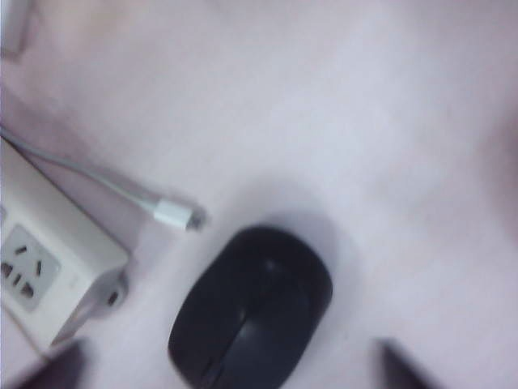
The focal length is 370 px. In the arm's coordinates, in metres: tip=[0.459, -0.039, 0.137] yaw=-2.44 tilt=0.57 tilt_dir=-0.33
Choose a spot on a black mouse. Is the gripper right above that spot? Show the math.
Black mouse: pixel (252, 312)
Spot straight below the gripper: (295, 279)
Offset right in the image ≈ -0.018 m
Offset up in the image ≈ -0.015 m
Image right, in the arm's axes = (cos(yaw), sin(yaw)) = (cos(-2.44), sin(-2.44)) = (-0.764, -0.645)
Image up, in the arm's axes = (-sin(yaw), cos(yaw)) = (0.645, -0.764)
Move = offset right × image right + offset up × image up = -0.018 × (-0.764, -0.645) + (-0.015) × (0.645, -0.764) = (0.004, 0.023) m
New position = tip + move = (0.459, -0.039) + (0.004, 0.023) = (0.463, -0.016) m
Distance to move = √(0.004² + 0.023²) = 0.023 m
Lined up (within 0.02 m)? 0.023 ≥ 0.02, so no
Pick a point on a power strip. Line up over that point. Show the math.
Power strip: pixel (40, 276)
Spot straight below the gripper: (295, 279)
Offset right in the image ≈ -0.132 m
Offset up in the image ≈ -0.009 m
Image right, in the arm's axes = (cos(yaw), sin(yaw)) = (cos(-2.44), sin(-2.44)) = (-0.764, -0.645)
Image up, in the arm's axes = (-sin(yaw), cos(yaw)) = (0.645, -0.764)
Move = offset right × image right + offset up × image up = -0.132 × (-0.764, -0.645) + (-0.009) × (0.645, -0.764) = (0.095, 0.092) m
New position = tip + move = (0.459, -0.039) + (0.095, 0.092) = (0.554, 0.053) m
Distance to move = √(0.095² + 0.092²) = 0.132 m
Lined up to begin with (within 0.02 m)? 0.132 ≥ 0.02, so no
